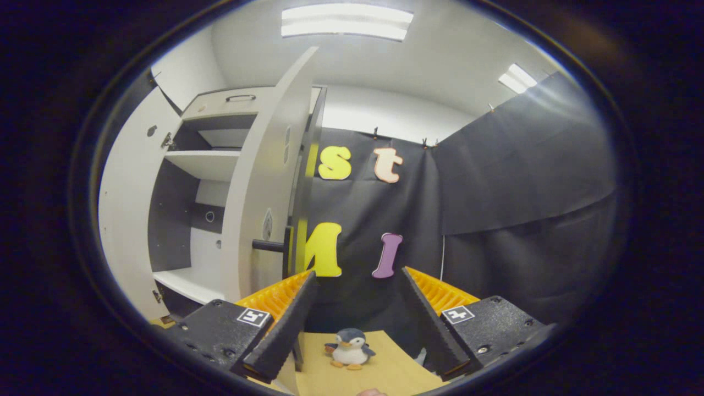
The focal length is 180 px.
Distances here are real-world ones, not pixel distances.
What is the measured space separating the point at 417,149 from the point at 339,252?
912 mm

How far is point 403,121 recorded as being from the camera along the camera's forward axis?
48.81 inches

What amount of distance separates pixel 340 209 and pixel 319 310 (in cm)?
63.3

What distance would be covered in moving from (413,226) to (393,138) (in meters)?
0.693

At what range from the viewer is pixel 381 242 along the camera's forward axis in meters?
0.894

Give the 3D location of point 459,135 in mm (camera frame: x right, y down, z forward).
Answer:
(657, -467, 875)

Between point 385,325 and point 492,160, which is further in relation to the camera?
point 385,325

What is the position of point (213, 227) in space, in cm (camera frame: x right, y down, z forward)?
(-57.7, 11.8, 55.2)

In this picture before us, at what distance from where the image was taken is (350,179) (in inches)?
37.76

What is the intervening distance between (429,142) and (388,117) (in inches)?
15.24

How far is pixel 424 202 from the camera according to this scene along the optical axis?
97.3 centimetres

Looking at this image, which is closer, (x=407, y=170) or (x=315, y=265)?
(x=315, y=265)

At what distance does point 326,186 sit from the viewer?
0.910 meters

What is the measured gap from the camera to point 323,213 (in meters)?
0.860

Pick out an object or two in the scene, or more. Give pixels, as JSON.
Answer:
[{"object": "toy penguin", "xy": [349, 348]}]

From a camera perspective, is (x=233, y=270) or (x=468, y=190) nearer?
(x=233, y=270)

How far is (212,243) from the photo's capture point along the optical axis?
53.5 cm

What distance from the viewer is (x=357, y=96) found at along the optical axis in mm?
1275
